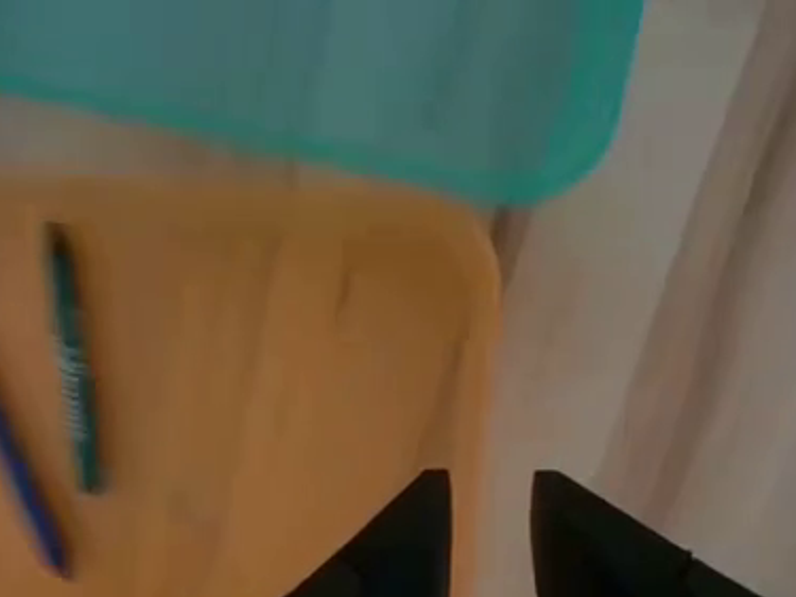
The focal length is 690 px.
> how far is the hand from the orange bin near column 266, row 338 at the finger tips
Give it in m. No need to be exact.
0.12
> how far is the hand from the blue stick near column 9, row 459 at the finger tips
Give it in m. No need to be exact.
0.19
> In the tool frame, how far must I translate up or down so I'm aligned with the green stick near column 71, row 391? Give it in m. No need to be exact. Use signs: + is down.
0.02
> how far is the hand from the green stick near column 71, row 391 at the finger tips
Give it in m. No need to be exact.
0.17
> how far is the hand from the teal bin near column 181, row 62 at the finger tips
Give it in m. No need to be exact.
0.16
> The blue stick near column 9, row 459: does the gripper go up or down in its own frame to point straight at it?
down
